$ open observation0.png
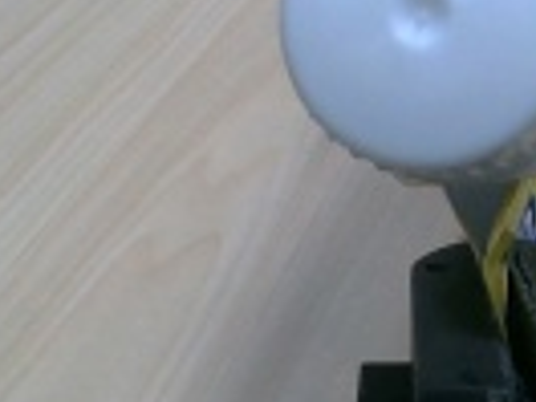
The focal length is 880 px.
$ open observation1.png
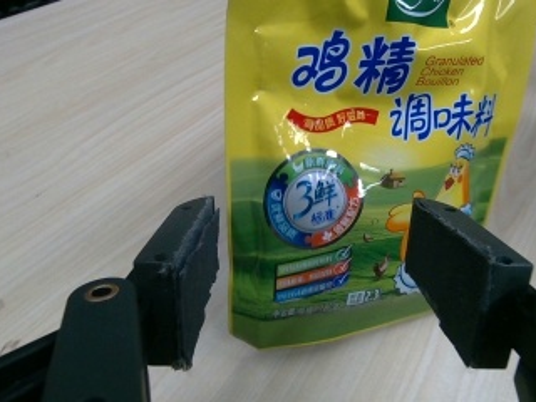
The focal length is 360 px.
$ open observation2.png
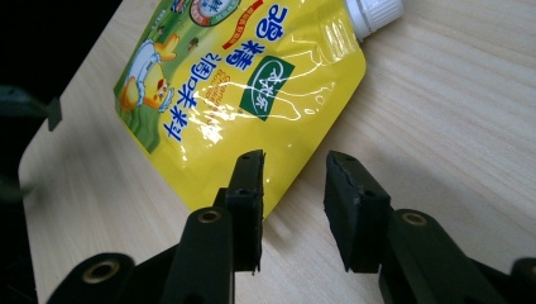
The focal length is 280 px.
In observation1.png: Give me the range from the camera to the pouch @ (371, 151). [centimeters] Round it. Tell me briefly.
15 centimetres.
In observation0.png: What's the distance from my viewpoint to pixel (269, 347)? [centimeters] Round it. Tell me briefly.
It's roughly 27 centimetres from the lens.
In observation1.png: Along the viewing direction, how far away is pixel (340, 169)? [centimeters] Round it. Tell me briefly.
15 centimetres from the camera.
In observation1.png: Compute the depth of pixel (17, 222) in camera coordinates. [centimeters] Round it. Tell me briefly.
Close to 24 centimetres.
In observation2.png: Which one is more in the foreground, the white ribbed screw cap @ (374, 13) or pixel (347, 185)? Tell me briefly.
It looks like pixel (347, 185) is nearer.
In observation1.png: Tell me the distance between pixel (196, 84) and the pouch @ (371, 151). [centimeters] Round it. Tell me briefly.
Straight line: 24 centimetres.
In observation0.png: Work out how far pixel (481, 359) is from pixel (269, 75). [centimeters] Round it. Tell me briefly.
roughly 28 centimetres
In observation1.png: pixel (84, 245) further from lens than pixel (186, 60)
no
